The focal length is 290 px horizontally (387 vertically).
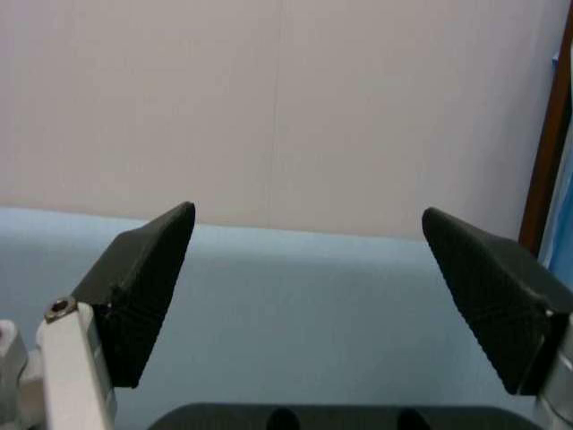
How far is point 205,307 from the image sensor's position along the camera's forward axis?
26.17 inches

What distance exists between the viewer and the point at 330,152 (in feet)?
2.502

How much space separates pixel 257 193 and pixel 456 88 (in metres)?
0.565

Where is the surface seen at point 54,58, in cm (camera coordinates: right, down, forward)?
(-51.8, -26.6, 64.8)

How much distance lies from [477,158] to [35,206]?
1.168 meters

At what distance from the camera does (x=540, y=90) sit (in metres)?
0.787

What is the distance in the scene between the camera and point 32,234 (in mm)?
595

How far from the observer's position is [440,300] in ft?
2.457

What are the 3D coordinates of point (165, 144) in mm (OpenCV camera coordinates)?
(-293, -132, 713)

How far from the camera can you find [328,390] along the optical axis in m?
0.761

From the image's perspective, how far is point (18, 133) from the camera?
2.202 feet

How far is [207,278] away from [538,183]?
33.12 inches

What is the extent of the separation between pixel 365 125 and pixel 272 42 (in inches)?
11.16

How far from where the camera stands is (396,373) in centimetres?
77.6

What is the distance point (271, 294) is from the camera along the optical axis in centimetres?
68.1

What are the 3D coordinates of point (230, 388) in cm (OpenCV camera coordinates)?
(-13.3, 32.0, 71.9)

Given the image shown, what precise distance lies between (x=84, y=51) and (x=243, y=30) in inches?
14.24

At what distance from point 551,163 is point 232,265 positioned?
2.622 ft
